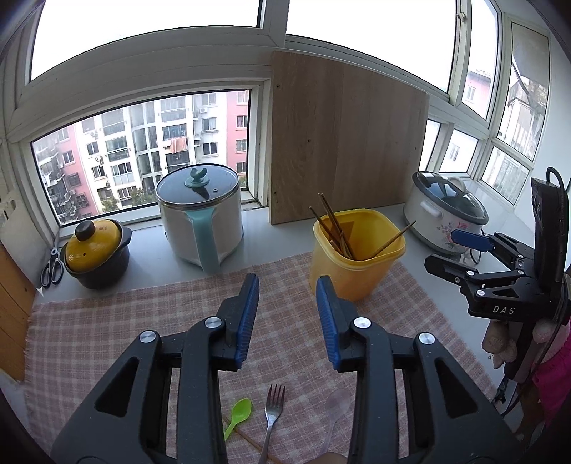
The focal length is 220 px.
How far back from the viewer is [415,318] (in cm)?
35.6

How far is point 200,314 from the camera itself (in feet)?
1.104

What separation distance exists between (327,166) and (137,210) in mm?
521

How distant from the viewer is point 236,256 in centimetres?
45.7

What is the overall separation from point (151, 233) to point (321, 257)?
0.420 m

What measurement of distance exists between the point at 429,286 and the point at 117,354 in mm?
643

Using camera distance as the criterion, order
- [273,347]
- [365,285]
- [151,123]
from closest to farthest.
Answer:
[273,347], [365,285], [151,123]

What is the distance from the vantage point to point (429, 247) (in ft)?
1.748

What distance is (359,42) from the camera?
18.28 inches

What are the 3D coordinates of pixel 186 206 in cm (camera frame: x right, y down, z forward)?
(-16.3, -3.1, 33.0)

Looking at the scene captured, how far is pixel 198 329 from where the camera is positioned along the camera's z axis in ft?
0.229

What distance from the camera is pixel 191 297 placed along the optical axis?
0.360m

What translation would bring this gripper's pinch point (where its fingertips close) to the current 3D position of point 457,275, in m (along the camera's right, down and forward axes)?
(0.143, 0.007, 0.008)

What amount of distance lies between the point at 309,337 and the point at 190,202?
0.973 feet

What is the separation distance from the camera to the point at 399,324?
0.347m

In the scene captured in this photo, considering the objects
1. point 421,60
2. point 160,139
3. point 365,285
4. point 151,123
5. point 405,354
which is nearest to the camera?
point 405,354

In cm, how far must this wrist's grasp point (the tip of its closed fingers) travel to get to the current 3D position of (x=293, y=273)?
31.0

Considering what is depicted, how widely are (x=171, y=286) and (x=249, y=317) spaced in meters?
0.357

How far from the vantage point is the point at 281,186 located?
509mm

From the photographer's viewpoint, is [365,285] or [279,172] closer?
[365,285]

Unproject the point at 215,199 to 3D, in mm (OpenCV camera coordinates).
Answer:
(-117, -43, 348)

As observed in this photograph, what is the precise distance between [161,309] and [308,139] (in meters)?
0.468

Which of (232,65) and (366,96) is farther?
(366,96)

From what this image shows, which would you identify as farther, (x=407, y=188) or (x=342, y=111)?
(x=407, y=188)

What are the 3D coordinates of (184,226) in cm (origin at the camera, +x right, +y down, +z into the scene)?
(-17.5, 0.2, 35.0)

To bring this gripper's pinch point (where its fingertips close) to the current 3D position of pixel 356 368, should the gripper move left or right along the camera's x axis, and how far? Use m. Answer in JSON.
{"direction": "right", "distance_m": 0.026}

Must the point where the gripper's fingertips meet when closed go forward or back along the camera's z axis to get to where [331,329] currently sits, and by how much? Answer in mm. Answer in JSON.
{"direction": "back", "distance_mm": 51}
